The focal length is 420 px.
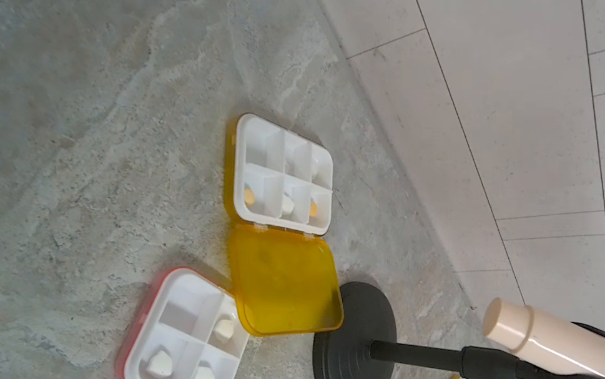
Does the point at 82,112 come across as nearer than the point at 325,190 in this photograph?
Yes

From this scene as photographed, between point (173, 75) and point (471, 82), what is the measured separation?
0.253 meters

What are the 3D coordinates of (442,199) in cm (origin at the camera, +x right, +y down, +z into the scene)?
(17.1, 1.3, 48.9)

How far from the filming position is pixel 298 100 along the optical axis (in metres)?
0.347

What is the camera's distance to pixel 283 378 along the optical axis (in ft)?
0.989

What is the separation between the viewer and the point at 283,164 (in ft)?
0.976

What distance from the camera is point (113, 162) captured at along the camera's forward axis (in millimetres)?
241

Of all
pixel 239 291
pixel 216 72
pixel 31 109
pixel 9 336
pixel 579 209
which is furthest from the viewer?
pixel 579 209

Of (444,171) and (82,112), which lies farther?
(444,171)

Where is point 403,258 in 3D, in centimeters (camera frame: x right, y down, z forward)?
(11.0, 7.1, 43.8)

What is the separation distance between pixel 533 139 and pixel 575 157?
43 mm

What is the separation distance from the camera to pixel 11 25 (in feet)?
0.722

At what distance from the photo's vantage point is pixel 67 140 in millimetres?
228

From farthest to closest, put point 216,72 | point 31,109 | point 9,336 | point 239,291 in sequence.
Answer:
1. point 216,72
2. point 239,291
3. point 31,109
4. point 9,336

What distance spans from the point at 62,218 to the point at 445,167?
0.362m

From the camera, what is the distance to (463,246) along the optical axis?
1.727 feet

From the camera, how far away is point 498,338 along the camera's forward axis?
0.725 ft

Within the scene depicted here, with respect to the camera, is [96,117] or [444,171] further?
[444,171]

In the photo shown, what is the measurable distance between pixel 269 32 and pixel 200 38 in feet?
0.202

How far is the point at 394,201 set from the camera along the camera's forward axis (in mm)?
435

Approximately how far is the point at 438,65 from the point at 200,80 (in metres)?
0.214

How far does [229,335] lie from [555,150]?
335 mm

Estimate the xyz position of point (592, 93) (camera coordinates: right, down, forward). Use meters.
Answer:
(0.243, -0.076, 0.330)
